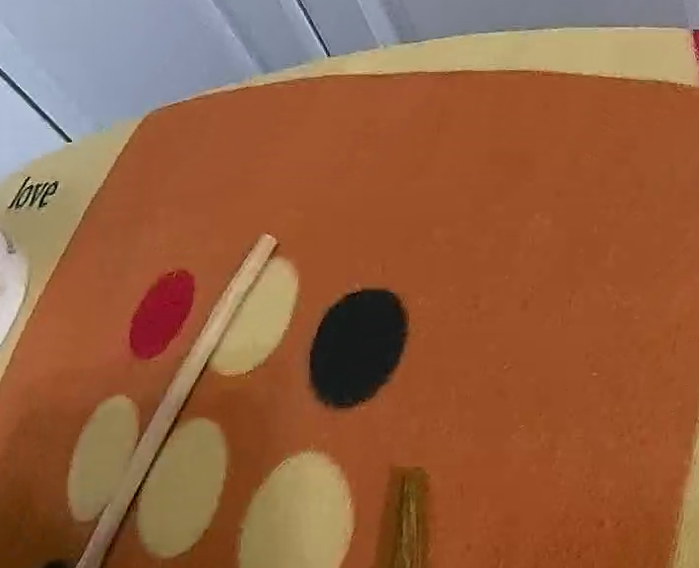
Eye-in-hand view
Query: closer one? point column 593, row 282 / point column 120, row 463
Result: Point column 593, row 282
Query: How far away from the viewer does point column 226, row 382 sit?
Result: 6.9 inches
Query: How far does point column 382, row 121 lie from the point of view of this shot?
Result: 8.7 inches
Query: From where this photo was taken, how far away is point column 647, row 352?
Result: 5.1 inches
